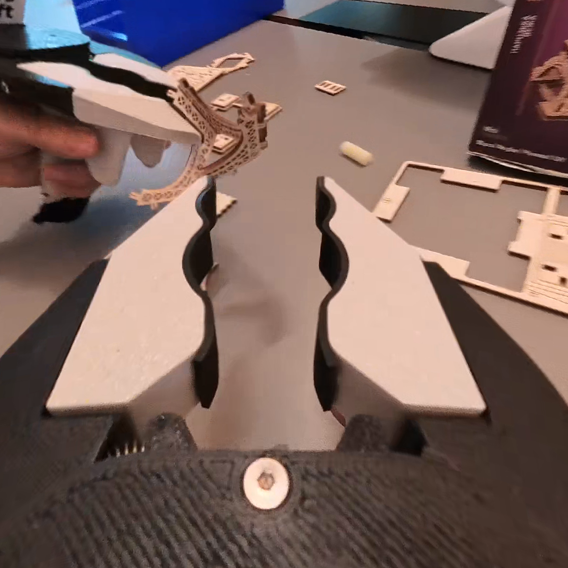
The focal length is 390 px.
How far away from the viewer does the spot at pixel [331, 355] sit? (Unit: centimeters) 7.5
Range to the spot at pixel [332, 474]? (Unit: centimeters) 5.6
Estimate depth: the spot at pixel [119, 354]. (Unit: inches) 2.8
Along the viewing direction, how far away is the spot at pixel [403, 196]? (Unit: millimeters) 246
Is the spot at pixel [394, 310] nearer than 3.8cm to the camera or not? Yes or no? no
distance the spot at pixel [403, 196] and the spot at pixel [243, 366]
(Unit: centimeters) 14.5
